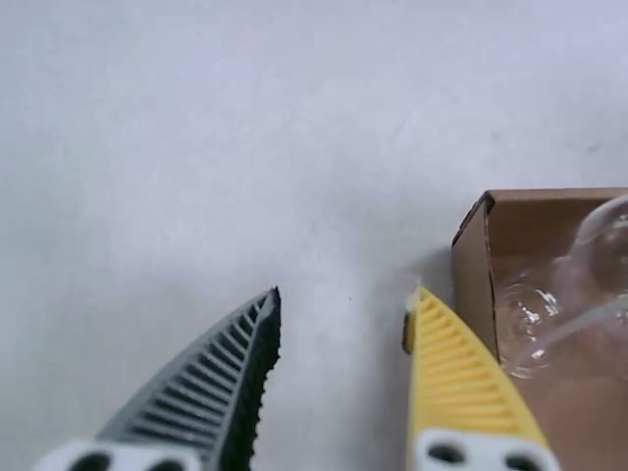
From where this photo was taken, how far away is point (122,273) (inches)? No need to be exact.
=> 8
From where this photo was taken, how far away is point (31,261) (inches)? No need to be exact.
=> 8
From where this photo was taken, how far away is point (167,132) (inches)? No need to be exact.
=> 9
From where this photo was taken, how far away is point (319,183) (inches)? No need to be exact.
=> 8
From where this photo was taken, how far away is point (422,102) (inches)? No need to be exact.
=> 9
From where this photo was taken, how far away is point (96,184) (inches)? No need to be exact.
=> 9
